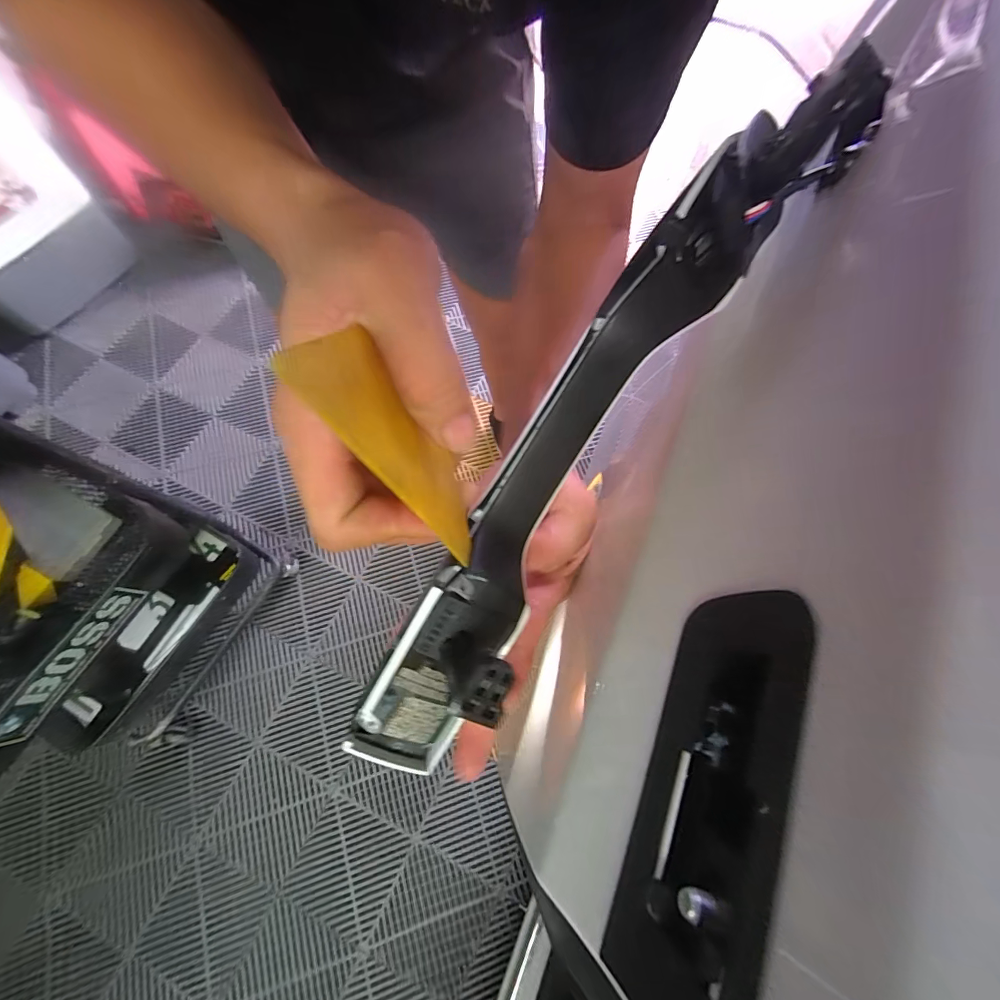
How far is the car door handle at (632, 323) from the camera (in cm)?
17.6
